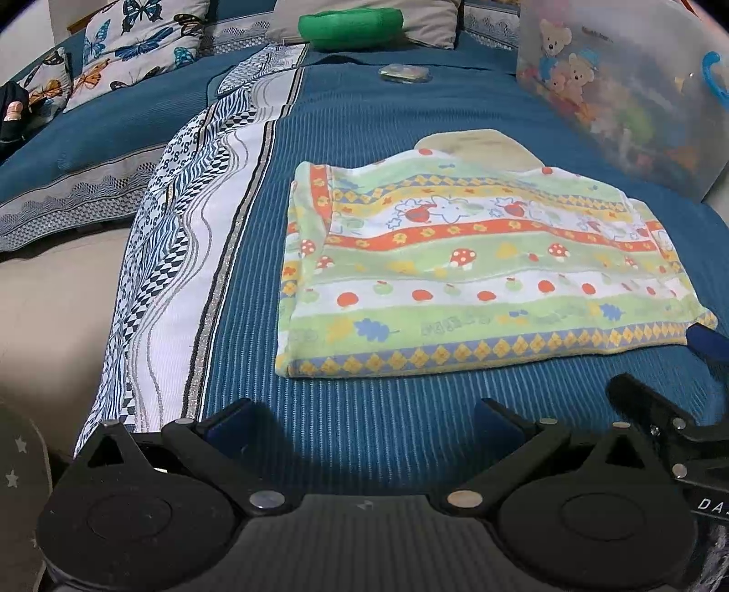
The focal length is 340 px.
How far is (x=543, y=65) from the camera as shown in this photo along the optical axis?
0.384m

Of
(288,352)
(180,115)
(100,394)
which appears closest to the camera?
(288,352)

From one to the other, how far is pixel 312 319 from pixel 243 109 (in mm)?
354

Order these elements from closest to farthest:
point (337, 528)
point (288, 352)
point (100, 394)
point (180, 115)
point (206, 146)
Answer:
1. point (337, 528)
2. point (288, 352)
3. point (100, 394)
4. point (206, 146)
5. point (180, 115)

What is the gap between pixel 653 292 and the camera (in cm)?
17.3

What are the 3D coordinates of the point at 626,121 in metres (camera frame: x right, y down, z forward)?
(0.317, -0.245, 0.266)

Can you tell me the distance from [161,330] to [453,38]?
1.074 m

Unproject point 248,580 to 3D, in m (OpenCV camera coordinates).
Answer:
(-0.018, 0.039, 0.038)

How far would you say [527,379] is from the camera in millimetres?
154

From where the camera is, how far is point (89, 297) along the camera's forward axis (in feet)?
2.057

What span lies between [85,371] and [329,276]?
701 millimetres

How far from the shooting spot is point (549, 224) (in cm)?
19.2

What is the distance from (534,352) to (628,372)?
0.242 ft

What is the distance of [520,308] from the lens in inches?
6.20

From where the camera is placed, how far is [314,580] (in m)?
0.040

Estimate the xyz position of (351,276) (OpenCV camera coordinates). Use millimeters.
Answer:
(-8, -22, 162)

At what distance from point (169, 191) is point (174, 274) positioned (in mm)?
135

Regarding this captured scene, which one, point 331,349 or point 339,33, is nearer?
point 331,349

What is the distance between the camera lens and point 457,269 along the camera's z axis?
6.90 inches

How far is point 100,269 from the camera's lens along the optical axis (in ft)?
2.206

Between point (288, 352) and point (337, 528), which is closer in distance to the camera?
point (337, 528)

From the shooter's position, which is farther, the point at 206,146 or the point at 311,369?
the point at 206,146

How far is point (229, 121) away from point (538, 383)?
15.78 inches
